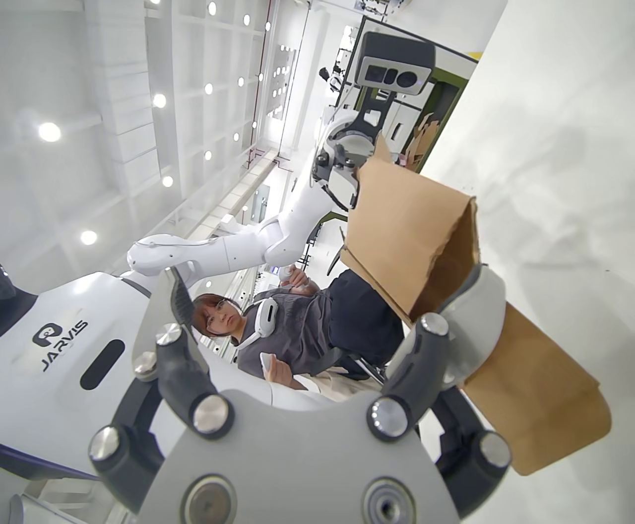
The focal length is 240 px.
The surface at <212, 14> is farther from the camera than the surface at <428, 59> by 3.84 metres.
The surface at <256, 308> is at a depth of 1.01 metres.
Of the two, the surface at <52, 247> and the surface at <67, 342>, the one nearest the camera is the surface at <67, 342>.
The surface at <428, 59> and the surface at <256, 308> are 0.98 metres apart.
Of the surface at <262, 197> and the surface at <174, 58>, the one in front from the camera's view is the surface at <174, 58>.
